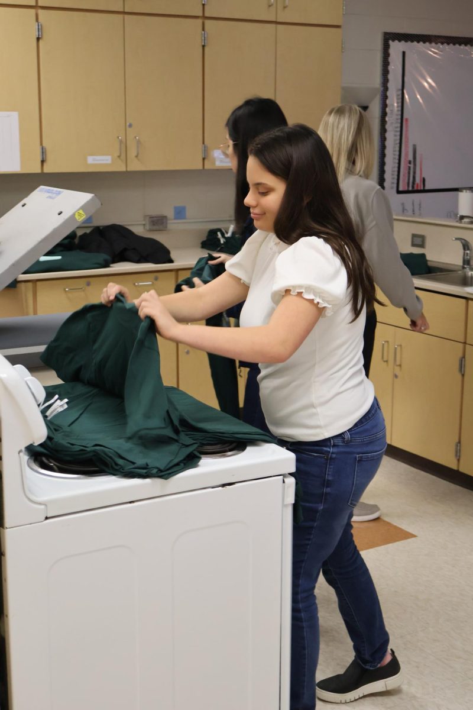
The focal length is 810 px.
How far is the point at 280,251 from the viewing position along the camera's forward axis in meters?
1.76

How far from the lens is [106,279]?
13.8ft

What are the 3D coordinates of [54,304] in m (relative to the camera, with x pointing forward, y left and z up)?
(4.11, 0.92, 0.26)

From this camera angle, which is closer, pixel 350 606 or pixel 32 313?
pixel 350 606

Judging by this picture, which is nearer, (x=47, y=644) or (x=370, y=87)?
(x=47, y=644)

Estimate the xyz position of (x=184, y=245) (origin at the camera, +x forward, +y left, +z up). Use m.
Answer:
(5.07, 0.33, 0.68)

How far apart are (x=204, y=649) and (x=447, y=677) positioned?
1.12 m

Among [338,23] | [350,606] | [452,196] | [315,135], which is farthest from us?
[452,196]

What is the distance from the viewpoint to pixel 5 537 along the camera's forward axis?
1.33 meters

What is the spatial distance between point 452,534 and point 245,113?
1893 millimetres

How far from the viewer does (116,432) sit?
1.56 metres

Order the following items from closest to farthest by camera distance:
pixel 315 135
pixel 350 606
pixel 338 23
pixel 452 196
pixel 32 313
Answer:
1. pixel 315 135
2. pixel 350 606
3. pixel 32 313
4. pixel 338 23
5. pixel 452 196

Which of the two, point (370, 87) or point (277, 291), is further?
point (370, 87)

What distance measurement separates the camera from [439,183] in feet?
19.0

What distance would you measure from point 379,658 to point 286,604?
73 cm

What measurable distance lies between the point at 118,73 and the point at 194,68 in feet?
1.46

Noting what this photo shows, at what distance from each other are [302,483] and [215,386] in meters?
0.59

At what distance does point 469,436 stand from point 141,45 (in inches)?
104

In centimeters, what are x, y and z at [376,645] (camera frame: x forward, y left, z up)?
(218, -38, -78)

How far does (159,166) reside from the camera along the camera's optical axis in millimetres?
4539

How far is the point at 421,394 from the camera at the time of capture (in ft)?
12.5

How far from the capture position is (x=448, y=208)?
232 inches

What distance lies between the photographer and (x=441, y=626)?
2594 millimetres
